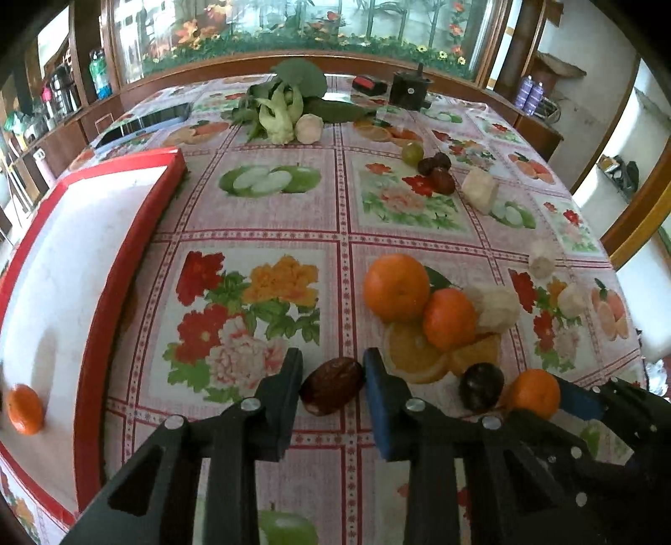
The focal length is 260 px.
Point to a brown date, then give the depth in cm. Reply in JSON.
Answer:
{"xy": [332, 386], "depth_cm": 10.4}

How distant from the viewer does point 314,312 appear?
142 mm

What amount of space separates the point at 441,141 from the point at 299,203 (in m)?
0.237

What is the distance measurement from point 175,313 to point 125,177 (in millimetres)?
187

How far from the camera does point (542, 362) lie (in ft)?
0.450

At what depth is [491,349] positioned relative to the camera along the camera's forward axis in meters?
0.140

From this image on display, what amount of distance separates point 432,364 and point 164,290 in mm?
168

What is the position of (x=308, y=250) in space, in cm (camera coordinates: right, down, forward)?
(-1.5, -2.5, 16.3)

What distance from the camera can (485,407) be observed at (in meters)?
0.109

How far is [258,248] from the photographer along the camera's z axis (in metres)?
0.161

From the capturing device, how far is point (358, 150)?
23.4 cm

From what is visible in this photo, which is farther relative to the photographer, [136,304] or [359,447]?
[136,304]

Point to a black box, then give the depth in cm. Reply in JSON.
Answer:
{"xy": [408, 89], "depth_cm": 30.4}

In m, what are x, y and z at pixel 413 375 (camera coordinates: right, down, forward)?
(0.044, 0.047, 0.129)

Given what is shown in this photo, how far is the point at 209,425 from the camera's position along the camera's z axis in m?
0.070

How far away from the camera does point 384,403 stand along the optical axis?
0.080 meters

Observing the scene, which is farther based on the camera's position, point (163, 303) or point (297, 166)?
point (297, 166)

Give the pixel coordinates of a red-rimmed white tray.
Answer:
[71, 268]

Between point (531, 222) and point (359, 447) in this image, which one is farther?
point (531, 222)

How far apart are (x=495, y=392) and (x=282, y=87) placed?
35.6cm

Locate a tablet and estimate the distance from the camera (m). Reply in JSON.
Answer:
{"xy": [142, 121], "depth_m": 0.259}
